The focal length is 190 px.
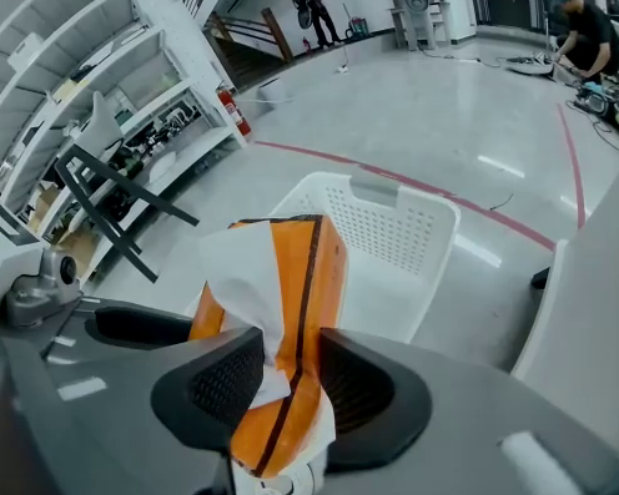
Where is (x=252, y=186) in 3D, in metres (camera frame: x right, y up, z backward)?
(-0.265, 0.288, -0.833)

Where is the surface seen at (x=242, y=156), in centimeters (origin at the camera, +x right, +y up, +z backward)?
(-43.7, 60.7, -112.3)

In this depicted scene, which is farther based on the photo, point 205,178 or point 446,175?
point 205,178

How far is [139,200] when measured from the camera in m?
1.032

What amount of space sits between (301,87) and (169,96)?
1.513 metres

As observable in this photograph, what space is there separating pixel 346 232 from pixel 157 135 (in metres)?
3.711

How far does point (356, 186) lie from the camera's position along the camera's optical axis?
0.956 feet

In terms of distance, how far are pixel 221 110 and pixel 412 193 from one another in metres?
1.345

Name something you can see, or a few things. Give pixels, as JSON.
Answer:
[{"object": "white tissue", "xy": [247, 277]}]

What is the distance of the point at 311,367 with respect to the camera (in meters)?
0.103

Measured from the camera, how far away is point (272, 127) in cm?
125.5

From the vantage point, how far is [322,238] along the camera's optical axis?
137 millimetres

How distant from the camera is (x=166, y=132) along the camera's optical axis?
7.372 feet

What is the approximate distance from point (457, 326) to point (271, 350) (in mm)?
363

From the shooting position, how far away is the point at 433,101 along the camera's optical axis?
2.463 ft

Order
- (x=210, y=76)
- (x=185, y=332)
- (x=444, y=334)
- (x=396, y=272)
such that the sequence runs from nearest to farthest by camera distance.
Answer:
(x=185, y=332) → (x=444, y=334) → (x=396, y=272) → (x=210, y=76)

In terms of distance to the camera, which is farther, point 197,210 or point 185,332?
point 197,210

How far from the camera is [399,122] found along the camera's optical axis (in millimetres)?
724
